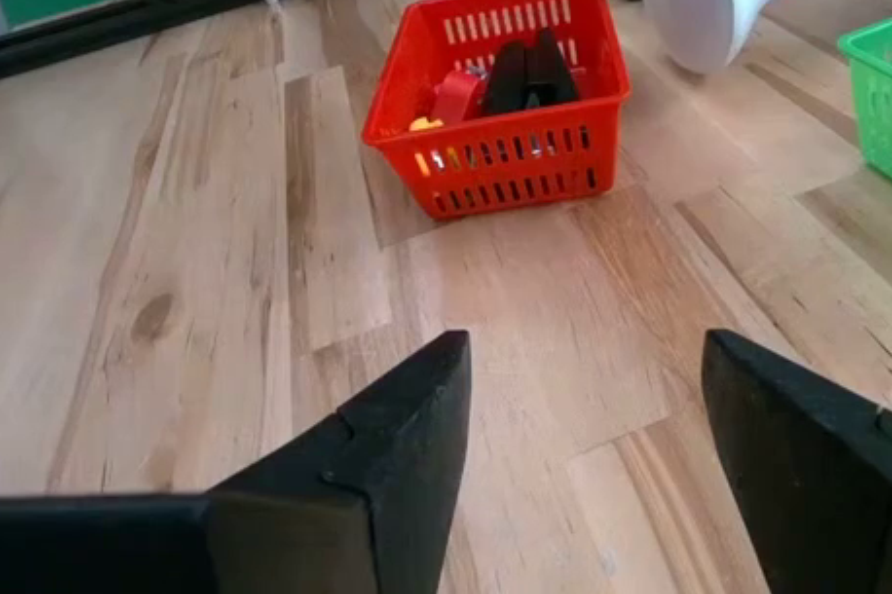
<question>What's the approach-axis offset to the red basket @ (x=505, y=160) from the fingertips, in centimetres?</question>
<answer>Approx. 18.2 centimetres</answer>
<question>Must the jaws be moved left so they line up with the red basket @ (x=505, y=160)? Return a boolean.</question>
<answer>True</answer>
